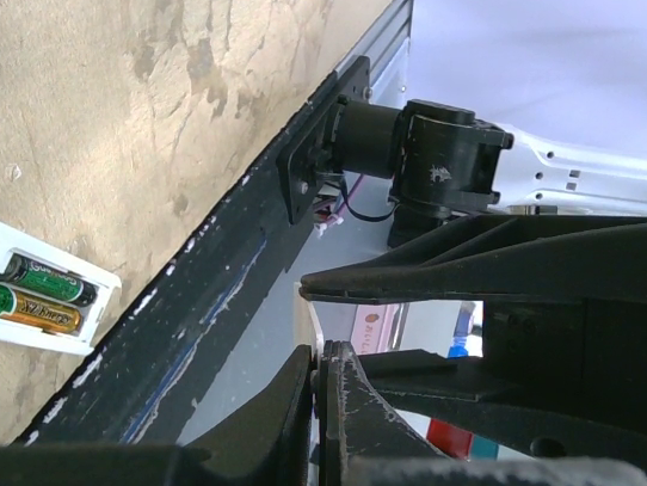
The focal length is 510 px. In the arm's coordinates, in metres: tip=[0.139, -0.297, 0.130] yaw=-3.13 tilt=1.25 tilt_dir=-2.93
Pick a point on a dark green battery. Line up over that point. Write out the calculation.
Dark green battery: pixel (26, 274)
Spot straight below the gripper: (325, 347)
Error right in the image ≈ -0.003 m
Error up in the image ≈ 0.001 m
Image right, in the arm's axes = (cos(yaw), sin(yaw)) = (cos(-3.13), sin(-3.13)) = (-1.000, -0.012)
Image up, in the arm's axes = (-sin(yaw), cos(yaw)) = (0.012, -1.000)
Move = error right × image right + error up × image up = -0.003 × (-1.000, -0.012) + 0.001 × (0.012, -1.000) = (0.003, -0.001) m
Goal = tip + move = (0.139, -0.297) + (0.003, -0.001) = (0.142, -0.298) m
Length of the move = √(0.003² + (-0.001)²) = 0.003 m
Already lined up (within 0.02 m)? 0.003 < 0.02, so yes
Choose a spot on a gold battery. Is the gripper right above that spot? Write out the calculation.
Gold battery: pixel (12, 306)
Spot straight below the gripper: (325, 347)
Error right in the image ≈ -0.012 m
Error up in the image ≈ -0.006 m (as if seen from straight overhead; perspective puts the point's pixel above the landing spot)
Image right, in the arm's axes = (cos(yaw), sin(yaw)) = (cos(-3.13), sin(-3.13)) = (-1.000, -0.012)
Image up, in the arm's axes = (-sin(yaw), cos(yaw)) = (0.012, -1.000)
Move = error right × image right + error up × image up = -0.012 × (-1.000, -0.012) + (-0.006) × (0.012, -1.000) = (0.012, 0.006) m
Goal = tip + move = (0.139, -0.297) + (0.012, 0.006) = (0.151, -0.291) m
Length of the move = √(0.012² + 0.006²) = 0.013 m
Lined up (within 0.02 m)? 0.013 < 0.02, so yes
